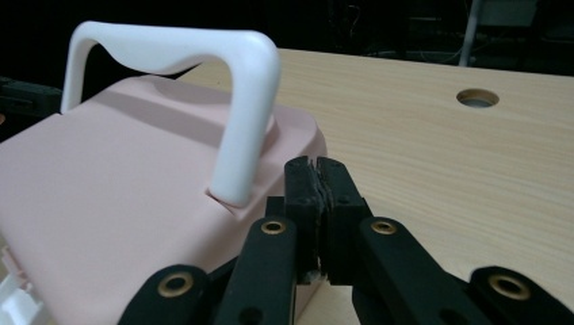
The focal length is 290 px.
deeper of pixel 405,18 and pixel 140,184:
Pixel 405,18
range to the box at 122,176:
17cm
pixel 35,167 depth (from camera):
19cm
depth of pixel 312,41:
161cm
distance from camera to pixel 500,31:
163cm
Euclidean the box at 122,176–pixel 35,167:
7cm
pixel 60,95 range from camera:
26cm
